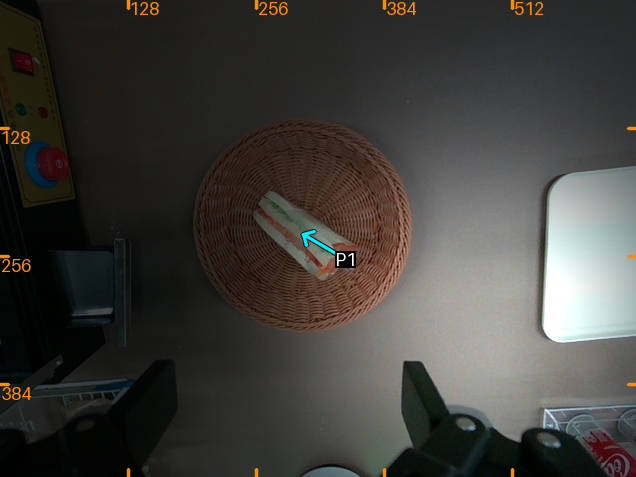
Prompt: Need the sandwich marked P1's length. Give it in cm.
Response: approx. 16.2 cm

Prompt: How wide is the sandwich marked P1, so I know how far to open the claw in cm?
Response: approx. 5.6 cm

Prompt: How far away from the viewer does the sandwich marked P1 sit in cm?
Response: approx. 47.9 cm

